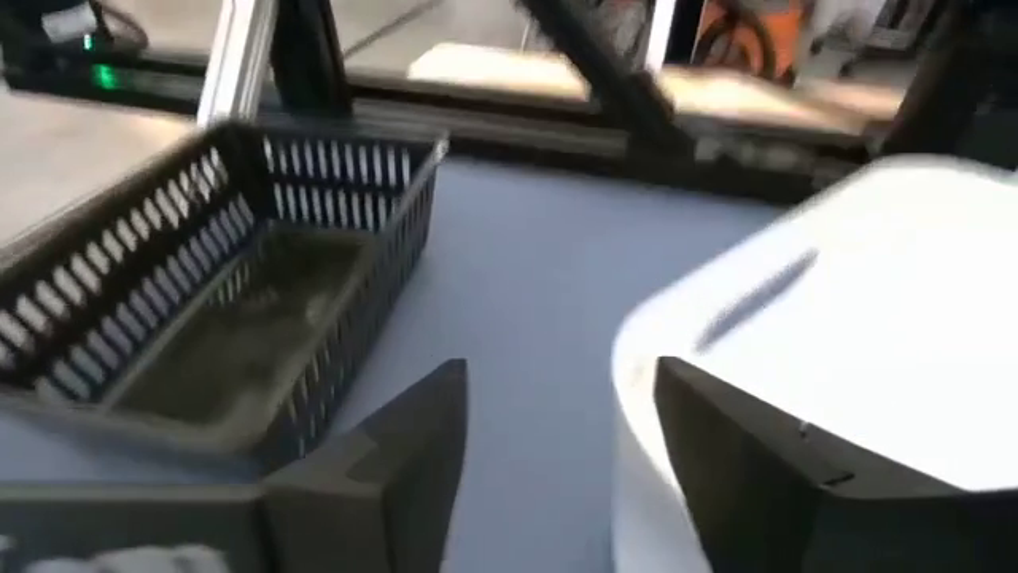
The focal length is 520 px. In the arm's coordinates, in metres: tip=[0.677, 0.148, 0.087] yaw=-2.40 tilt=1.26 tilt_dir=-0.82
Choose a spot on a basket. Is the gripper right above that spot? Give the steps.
Basket: pixel (199, 293)
Going straight down, the gripper lands at: (558, 538)
Gap right in the picture ≈ -0.154 m
Gap up in the picture ≈ 0.106 m
Picture right, in the arm's axes = (cos(yaw), sin(yaw)) = (cos(-2.40), sin(-2.40)) = (-0.737, -0.675)
Picture up, in the arm's axes = (-sin(yaw), cos(yaw)) = (0.675, -0.737)
Move = gap right * picture right + gap up * picture up = -0.154 * (-0.737, -0.675) + 0.106 * (0.675, -0.737) = (0.185, 0.026) m
Target = tip + move = (0.677, 0.148) + (0.185, 0.026) = (0.862, 0.174) m
Length of the move = sqrt(0.185^2 + 0.026^2) = 0.187 m
Lined up (within 0.02 m)? 0.187 >= 0.02, so no
